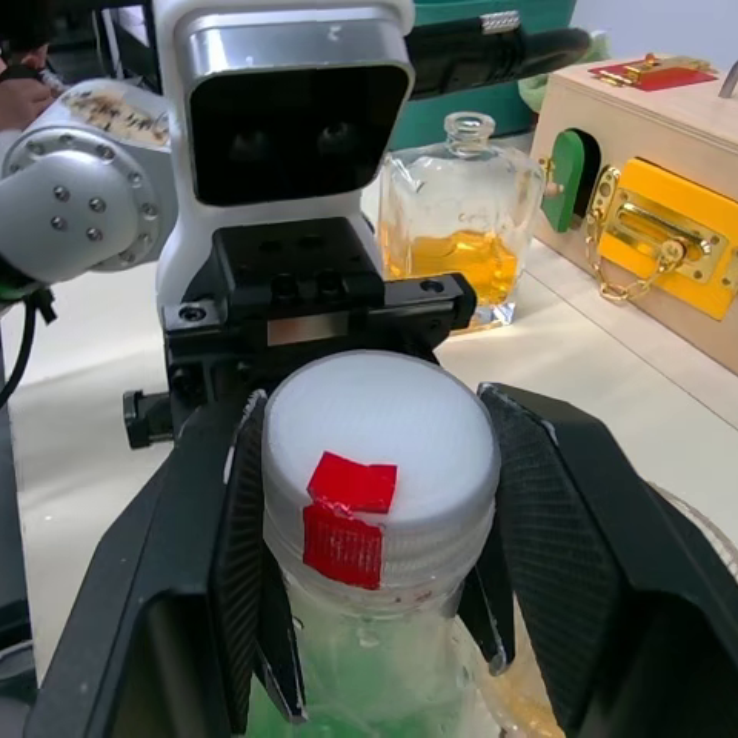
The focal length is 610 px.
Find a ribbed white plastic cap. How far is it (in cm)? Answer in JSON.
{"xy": [369, 408], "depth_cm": 9.2}
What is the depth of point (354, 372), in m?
0.100
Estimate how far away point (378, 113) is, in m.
0.118
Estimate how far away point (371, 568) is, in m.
0.078
